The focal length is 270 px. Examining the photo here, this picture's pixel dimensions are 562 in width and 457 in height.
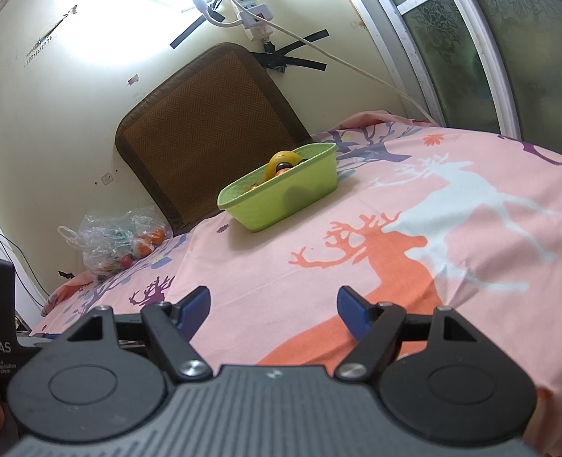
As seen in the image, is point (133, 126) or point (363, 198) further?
point (133, 126)

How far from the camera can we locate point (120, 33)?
0.45 metres

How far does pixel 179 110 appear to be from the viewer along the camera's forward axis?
0.53 metres

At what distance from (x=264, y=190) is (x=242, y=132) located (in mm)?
304

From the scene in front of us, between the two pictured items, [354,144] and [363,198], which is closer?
[363,198]

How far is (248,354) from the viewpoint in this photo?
171mm

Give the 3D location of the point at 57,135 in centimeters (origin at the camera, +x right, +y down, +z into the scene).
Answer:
(-60.9, -25.6, 51.8)

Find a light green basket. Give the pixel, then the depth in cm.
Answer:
(297, 197), 33.0 cm

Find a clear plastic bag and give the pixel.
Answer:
(112,241)

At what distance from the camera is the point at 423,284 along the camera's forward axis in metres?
0.15

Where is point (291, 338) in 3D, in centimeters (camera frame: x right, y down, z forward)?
(0.8, 7.2, 16.8)

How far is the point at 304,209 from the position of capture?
0.34 metres

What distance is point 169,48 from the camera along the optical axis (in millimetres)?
484

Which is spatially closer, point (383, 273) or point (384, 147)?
point (383, 273)

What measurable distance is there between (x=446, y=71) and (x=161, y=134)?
64.3 centimetres

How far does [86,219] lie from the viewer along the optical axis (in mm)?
583

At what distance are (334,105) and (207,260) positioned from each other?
0.45m

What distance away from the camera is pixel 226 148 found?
567mm

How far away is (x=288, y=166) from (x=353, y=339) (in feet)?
0.89
